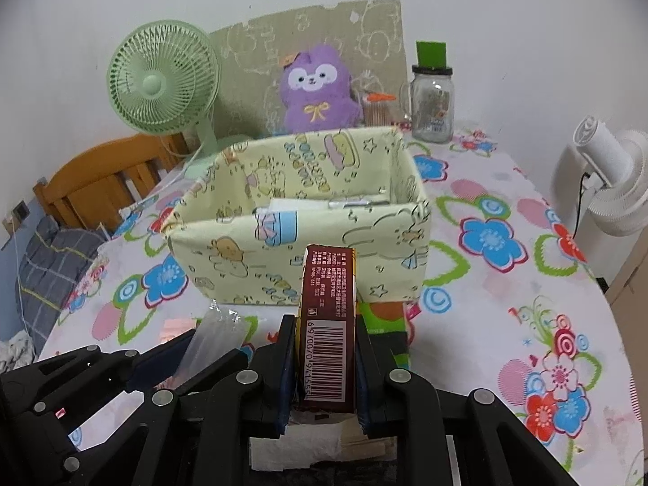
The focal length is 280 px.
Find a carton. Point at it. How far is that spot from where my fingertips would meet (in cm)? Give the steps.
Where the fingertips would meet: at (323, 329), depth ≈ 12.9 cm
Carton: at (328, 341), depth ≈ 9.5 cm
Forward = object depth - fingertip depth = 9.5 - 12.9 = -3.4 cm
Right of the fingertips ≈ 0.2 cm
Down from the fingertips ≈ -0.5 cm
Distance = √(forward² + right² + down²) = √((-3.4)² + 0.2² + (-0.5)²) = 3.4 cm
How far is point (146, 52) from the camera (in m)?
0.278
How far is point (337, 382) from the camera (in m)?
0.086
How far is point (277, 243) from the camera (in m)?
0.175
